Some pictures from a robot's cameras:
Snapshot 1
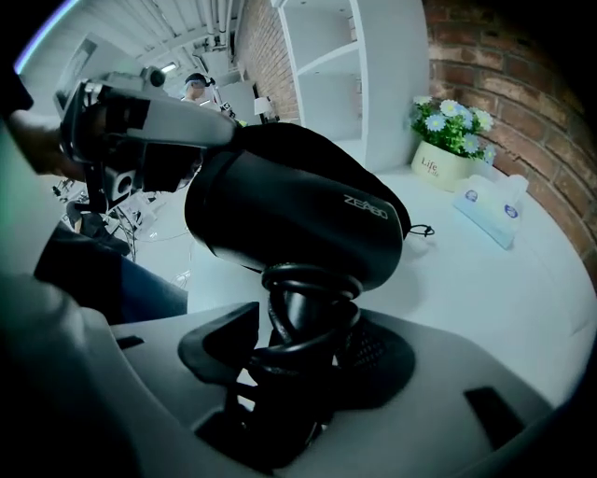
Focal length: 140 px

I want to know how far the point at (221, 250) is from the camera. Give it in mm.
74 mm.
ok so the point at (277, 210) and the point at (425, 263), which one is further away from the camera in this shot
The point at (425, 263).
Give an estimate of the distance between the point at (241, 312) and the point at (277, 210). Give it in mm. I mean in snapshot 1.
61 mm.
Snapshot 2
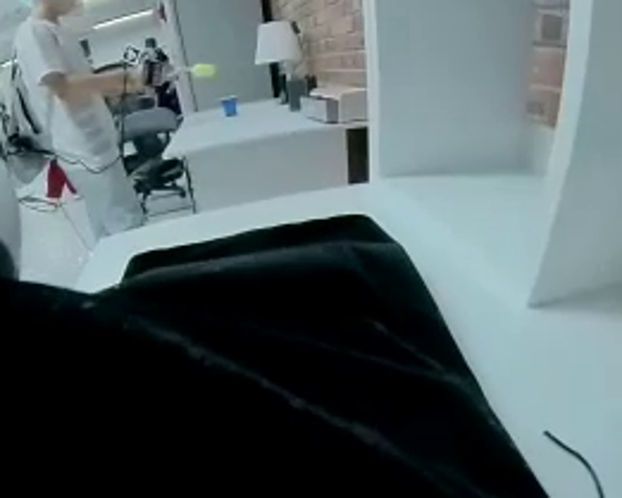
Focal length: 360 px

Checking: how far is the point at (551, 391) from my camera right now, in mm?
174 mm.
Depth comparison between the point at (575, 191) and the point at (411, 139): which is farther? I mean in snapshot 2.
The point at (411, 139).
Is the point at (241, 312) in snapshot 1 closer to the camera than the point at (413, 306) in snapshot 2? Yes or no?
Yes.
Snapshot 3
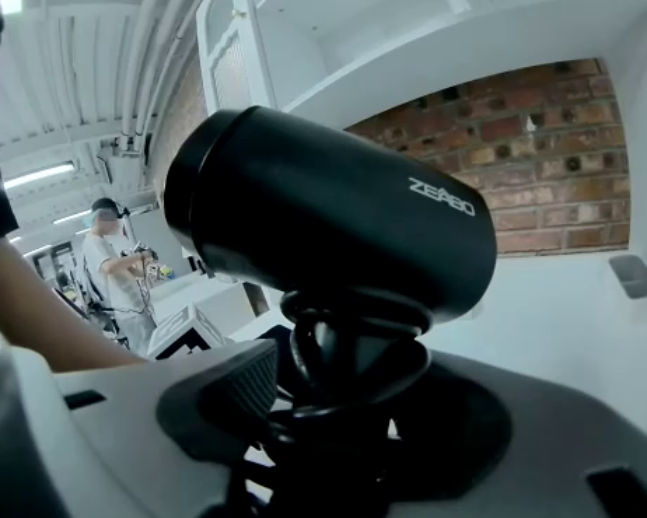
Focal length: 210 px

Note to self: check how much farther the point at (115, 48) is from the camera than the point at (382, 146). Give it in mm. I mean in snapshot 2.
3322 mm.
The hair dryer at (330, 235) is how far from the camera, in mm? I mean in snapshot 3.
76 mm.
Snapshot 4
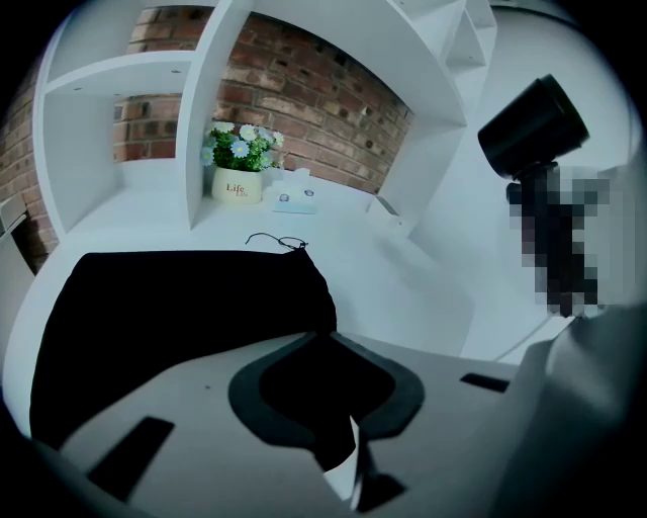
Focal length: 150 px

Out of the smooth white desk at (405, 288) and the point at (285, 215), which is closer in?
The smooth white desk at (405, 288).
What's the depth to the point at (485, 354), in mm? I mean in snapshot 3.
296 mm.
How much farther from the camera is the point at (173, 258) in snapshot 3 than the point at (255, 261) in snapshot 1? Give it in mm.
1985 mm.
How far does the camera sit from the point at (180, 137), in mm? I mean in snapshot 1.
62 mm.
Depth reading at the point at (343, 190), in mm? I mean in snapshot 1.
72 mm.
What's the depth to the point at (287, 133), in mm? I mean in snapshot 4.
412 mm.
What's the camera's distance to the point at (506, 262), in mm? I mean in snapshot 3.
410 mm.
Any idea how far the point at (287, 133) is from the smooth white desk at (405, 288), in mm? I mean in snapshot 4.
563 mm.
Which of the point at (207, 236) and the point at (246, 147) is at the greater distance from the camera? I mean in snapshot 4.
The point at (246, 147).
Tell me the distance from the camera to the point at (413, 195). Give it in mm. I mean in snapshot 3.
79 mm.
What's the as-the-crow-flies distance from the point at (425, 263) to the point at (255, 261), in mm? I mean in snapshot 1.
186 mm.
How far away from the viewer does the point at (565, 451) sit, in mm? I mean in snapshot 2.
140 mm.
